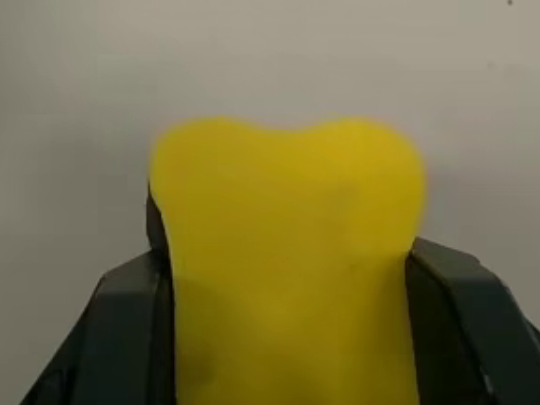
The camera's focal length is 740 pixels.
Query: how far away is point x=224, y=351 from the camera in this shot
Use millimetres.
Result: ~84 mm
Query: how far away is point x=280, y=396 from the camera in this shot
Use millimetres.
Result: ~83 mm
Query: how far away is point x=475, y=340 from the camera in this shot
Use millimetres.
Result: ~73 mm
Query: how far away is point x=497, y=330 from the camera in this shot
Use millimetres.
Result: ~74 mm
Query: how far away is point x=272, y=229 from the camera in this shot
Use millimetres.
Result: ~92 mm
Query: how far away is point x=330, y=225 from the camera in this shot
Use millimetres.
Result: ~94 mm
